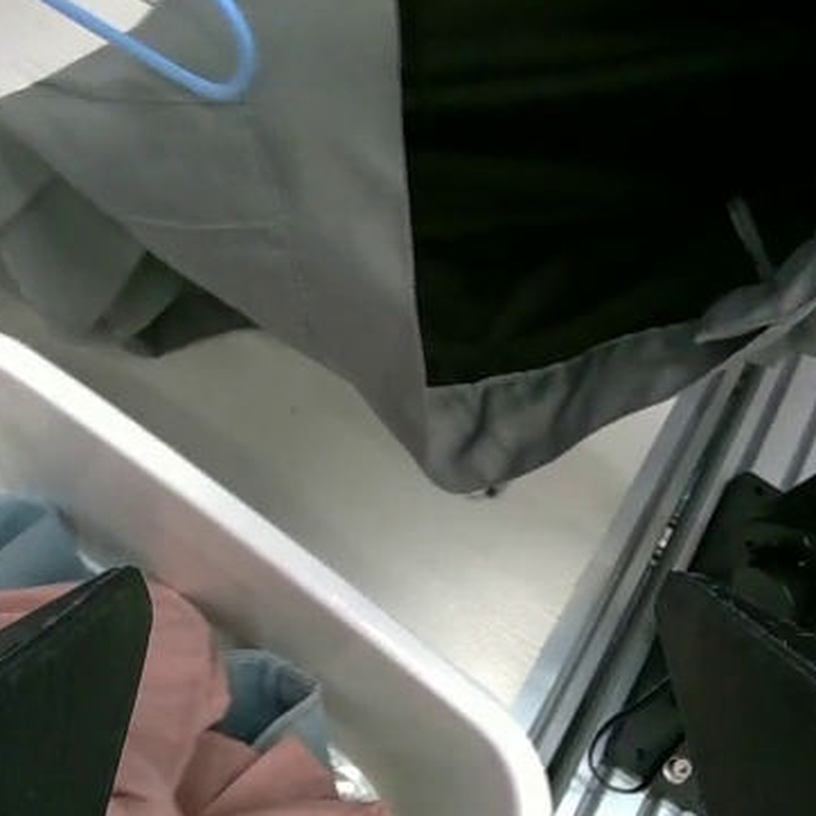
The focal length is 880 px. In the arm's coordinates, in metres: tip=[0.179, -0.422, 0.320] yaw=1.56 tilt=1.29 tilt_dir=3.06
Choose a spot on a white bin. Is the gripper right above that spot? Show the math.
White bin: pixel (373, 657)
Spot straight below the gripper: (303, 734)
Offset right in the picture ≈ 0.021 m
Offset up in the picture ≈ 0.024 m
Picture right, in the arm's axes = (cos(yaw), sin(yaw)) = (cos(1.56), sin(1.56)) = (0.011, 1.000)
Picture up, in the arm's axes = (-sin(yaw), cos(yaw)) = (-1.000, 0.011)
Move = offset right × picture right + offset up × picture up = 0.021 × (0.011, 1.000) + 0.024 × (-1.000, 0.011) = (-0.024, 0.021) m
Target = tip + move = (0.179, -0.422) + (-0.024, 0.021) = (0.155, -0.401) m
Length of the move = √((-0.024)² + 0.021²) = 0.032 m
Lined up (within 0.02 m)? 0.032 ≥ 0.02, so no
